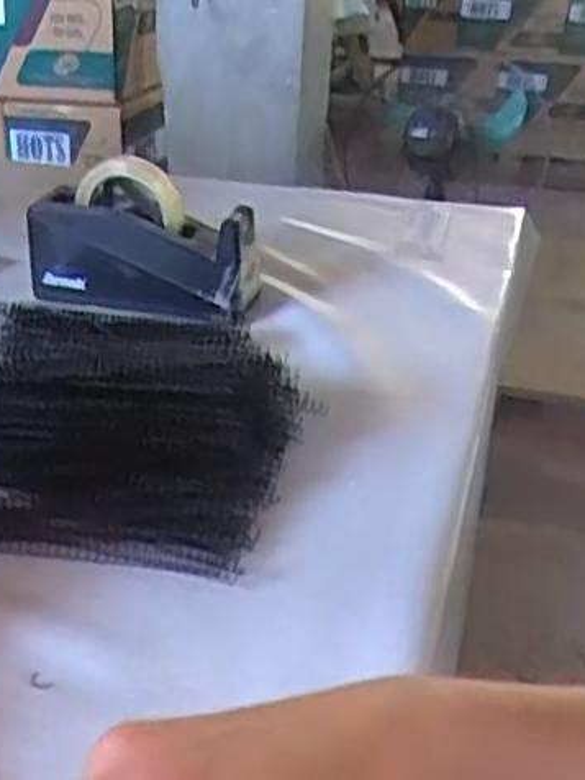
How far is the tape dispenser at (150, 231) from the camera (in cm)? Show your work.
Edge pixels: (27, 223), (258, 250)
Physical size ≈ 21.3 cm
Size in the image = √((258 − 27)² + (250 − 223)²) = 233 px
Focal length ≈ 990 px
Depth = focal length × physical size / size in the image = 990 × 21.3 / 233 = 90.5 cm
